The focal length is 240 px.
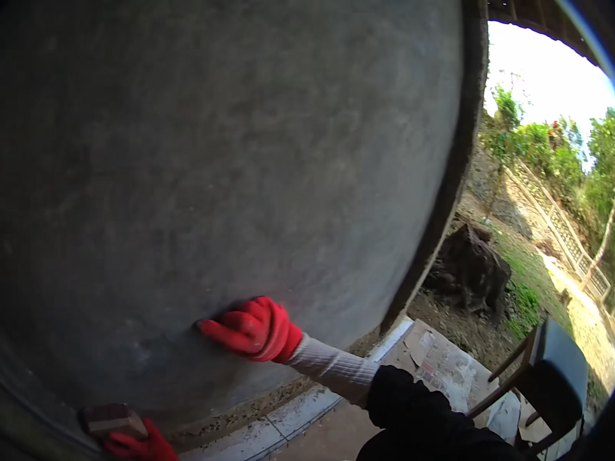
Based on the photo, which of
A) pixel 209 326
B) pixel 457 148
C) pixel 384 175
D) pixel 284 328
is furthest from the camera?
pixel 457 148

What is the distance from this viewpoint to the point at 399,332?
2.989 ft

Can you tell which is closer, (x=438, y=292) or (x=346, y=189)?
(x=346, y=189)

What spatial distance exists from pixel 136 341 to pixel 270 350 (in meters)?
0.172

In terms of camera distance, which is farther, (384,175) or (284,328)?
(384,175)

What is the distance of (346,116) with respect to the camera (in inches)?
10.27

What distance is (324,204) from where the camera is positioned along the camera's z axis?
0.998 feet

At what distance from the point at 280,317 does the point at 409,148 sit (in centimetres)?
36.6

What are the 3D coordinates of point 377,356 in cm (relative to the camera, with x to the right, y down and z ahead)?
(28.3, 47.9, 79.2)

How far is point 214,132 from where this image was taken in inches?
6.77

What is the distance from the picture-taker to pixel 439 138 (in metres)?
0.489

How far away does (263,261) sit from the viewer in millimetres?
277

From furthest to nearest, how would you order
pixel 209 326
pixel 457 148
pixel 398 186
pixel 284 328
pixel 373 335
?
pixel 373 335
pixel 457 148
pixel 398 186
pixel 284 328
pixel 209 326

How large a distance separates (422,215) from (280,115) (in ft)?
1.732

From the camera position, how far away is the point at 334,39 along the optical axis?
0.642 ft

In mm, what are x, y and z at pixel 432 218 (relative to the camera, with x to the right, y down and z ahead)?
(409, -39, 689)

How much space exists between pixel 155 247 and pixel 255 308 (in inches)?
5.65

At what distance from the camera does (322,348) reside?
0.324 m

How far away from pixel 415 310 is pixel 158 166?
4.390ft

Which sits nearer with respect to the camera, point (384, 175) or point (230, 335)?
point (230, 335)

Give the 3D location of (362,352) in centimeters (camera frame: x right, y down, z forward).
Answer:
(21.9, 45.6, 79.0)

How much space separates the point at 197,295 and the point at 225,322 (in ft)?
0.159

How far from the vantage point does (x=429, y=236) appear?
0.725 meters
